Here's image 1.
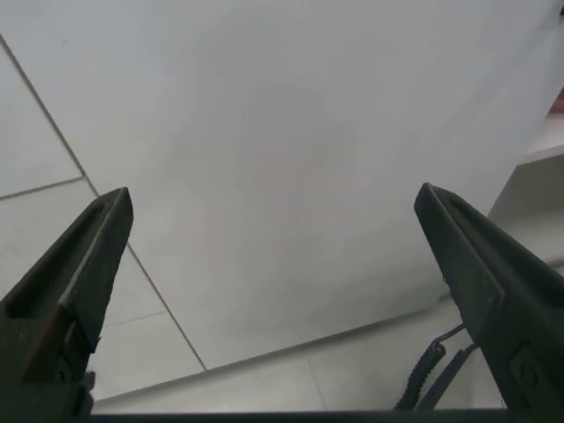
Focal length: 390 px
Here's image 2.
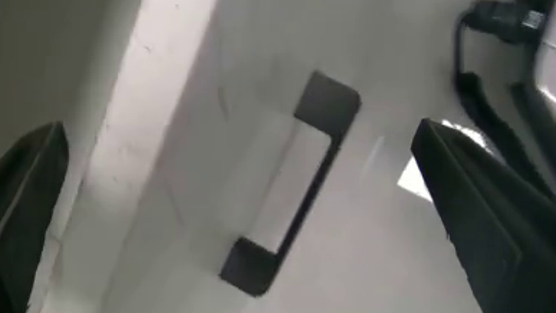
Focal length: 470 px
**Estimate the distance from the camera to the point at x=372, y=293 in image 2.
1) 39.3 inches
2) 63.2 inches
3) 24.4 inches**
3

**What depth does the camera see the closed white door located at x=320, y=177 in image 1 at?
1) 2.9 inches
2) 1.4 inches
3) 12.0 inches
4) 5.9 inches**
3

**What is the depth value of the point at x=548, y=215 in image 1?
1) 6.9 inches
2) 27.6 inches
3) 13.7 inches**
2

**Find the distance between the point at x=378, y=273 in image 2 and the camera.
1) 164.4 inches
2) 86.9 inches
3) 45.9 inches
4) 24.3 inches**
4

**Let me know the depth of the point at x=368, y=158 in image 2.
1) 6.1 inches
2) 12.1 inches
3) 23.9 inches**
3

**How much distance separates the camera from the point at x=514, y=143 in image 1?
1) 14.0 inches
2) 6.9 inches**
1

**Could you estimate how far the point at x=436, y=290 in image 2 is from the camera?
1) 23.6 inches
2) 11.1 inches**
1

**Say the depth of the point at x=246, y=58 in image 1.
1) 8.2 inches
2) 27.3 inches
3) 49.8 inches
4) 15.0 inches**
1

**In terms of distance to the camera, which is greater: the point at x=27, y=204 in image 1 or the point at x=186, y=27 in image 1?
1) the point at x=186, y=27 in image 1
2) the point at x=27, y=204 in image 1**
2

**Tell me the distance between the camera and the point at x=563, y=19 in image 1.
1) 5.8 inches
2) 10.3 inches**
2

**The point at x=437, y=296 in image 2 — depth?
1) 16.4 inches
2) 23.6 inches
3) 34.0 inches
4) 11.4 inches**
2

